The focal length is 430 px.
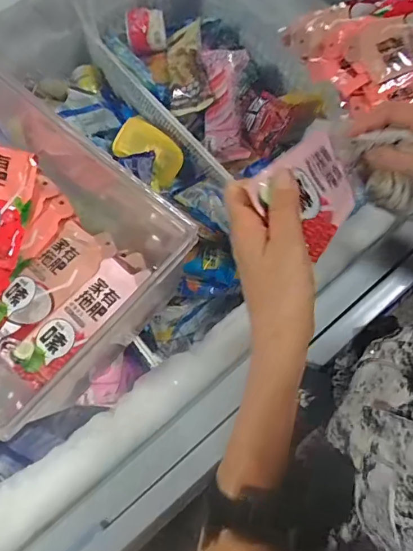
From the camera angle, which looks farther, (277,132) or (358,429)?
(277,132)

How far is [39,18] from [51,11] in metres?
0.023

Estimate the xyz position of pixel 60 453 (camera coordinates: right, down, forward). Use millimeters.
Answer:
(-154, 187, 456)

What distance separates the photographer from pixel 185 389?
465 millimetres

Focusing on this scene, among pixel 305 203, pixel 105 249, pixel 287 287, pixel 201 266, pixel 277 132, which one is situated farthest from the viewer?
pixel 277 132

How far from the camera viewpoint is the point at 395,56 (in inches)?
19.47

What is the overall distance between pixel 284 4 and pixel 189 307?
48.7 cm

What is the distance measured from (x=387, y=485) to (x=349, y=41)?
18.35 inches

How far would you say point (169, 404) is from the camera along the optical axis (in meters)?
0.462

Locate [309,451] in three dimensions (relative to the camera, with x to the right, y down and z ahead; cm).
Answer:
(8.9, 15.1, 37.2)

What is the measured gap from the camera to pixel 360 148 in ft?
1.362

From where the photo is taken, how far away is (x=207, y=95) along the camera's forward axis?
68.7cm

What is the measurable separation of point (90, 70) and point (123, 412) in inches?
23.89

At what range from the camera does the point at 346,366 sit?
42.2 cm

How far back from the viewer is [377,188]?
16.00 inches

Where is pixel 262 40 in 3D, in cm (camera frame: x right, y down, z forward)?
(9.5, -40.0, 73.8)

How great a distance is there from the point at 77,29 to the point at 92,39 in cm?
2.7

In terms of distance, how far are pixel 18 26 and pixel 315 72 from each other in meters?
0.485

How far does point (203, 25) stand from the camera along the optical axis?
74.3 cm

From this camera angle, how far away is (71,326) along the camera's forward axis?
41.4 centimetres

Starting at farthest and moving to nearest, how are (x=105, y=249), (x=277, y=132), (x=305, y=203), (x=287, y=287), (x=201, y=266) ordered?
(x=277, y=132)
(x=201, y=266)
(x=105, y=249)
(x=305, y=203)
(x=287, y=287)

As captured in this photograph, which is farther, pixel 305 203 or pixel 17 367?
pixel 17 367

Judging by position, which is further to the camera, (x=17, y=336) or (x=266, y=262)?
(x=17, y=336)
